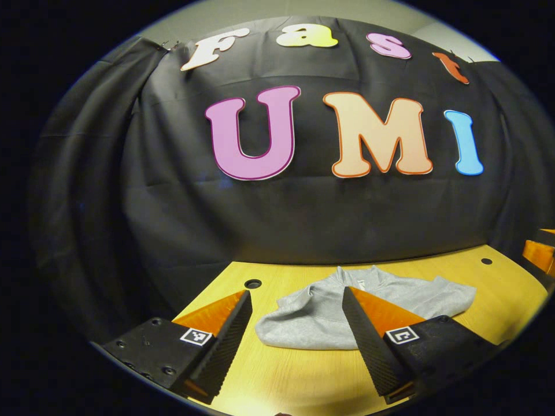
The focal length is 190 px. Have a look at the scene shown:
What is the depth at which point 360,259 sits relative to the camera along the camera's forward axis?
52.6 centimetres

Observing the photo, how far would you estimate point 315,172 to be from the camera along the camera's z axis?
19.50 inches

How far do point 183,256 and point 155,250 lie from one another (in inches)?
5.33

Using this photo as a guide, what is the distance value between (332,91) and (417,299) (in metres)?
0.660

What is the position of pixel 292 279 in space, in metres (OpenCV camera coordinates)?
(0.041, 0.239, 0.506)

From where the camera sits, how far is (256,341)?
0.275 meters

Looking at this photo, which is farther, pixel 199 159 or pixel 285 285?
pixel 199 159

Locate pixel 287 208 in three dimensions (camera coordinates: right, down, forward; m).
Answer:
(0.030, 0.003, 0.546)

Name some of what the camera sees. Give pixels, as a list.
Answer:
- yellow wooden table (303, 381)
- grey sweatshirt (309, 318)

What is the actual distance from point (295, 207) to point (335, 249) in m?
0.197

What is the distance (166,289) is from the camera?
0.633 meters

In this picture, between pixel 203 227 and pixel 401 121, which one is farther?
pixel 203 227

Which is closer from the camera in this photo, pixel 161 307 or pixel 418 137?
pixel 418 137

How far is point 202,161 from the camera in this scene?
552 mm

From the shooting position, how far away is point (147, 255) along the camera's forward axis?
0.615 metres

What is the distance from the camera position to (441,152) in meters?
0.385

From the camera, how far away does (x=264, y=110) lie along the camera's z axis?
0.477 metres

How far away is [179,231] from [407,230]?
0.776 meters
